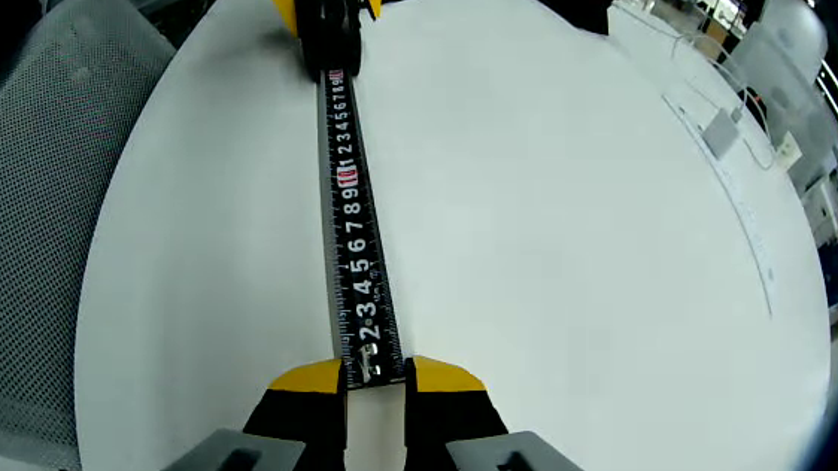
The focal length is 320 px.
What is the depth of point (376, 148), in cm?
18.9
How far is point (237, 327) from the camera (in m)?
0.133
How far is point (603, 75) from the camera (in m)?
0.238
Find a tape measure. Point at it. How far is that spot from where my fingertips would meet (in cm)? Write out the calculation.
Where the fingertips would meet: at (388, 346), depth ≈ 12.5 cm
Tape measure: at (372, 355), depth ≈ 11.5 cm
Forward = object depth − fingertip depth = 11.5 − 12.5 = -1.0 cm
Right of the fingertips ≈ -0.7 cm
Down from the fingertips ≈ -0.1 cm
Distance = √(forward² + right² + down²) = √((-1.0)² + (-0.7)² + (-0.1)²) = 1.2 cm
